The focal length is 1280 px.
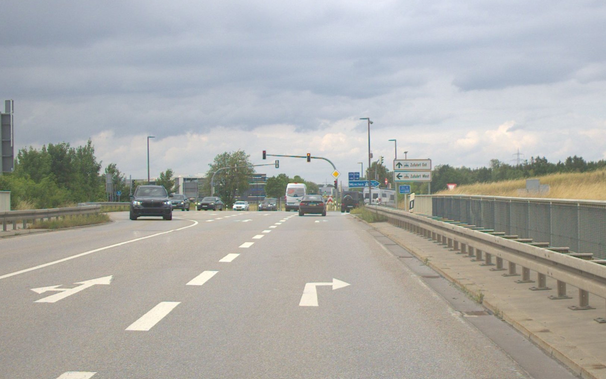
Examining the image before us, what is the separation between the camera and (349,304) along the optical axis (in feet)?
55.1

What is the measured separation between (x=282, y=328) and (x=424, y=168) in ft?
146

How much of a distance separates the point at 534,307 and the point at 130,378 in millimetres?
6677

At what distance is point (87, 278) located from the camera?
69.7ft

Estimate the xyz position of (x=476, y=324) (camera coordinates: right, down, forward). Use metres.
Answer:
(1.95, 1.51, 14.36)

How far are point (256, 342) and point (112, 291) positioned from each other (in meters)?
6.80

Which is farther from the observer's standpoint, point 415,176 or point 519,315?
point 415,176

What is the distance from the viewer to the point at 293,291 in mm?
18904

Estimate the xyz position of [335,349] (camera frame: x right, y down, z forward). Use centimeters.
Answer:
(31, 152, 1225)

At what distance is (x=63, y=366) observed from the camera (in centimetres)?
1085

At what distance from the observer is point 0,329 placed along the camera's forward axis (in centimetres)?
1354

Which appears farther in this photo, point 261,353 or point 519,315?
point 519,315

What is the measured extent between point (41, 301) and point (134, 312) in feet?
6.69

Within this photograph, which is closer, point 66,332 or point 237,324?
point 66,332

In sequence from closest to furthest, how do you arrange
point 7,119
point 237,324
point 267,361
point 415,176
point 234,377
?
point 234,377
point 267,361
point 237,324
point 415,176
point 7,119

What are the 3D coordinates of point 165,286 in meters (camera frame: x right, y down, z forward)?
(-2.11, 1.48, 19.60)

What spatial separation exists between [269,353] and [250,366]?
2.89ft

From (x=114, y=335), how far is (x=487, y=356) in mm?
3882

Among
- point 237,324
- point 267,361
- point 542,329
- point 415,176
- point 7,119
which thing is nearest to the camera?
point 267,361

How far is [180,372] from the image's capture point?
1056cm

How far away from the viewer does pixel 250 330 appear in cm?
1355

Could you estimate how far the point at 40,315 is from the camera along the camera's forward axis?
15.2 metres

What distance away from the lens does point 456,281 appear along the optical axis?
20700 millimetres
